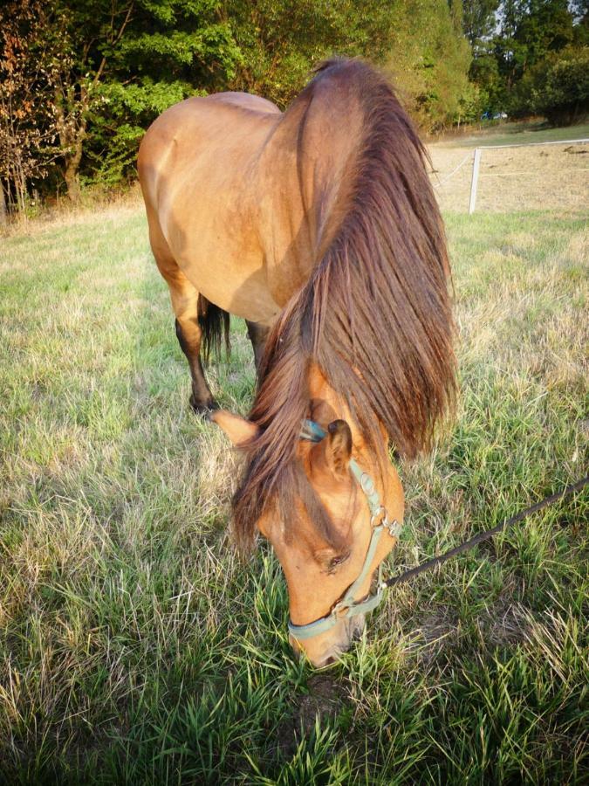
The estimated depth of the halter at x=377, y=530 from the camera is 107.3 centimetres.
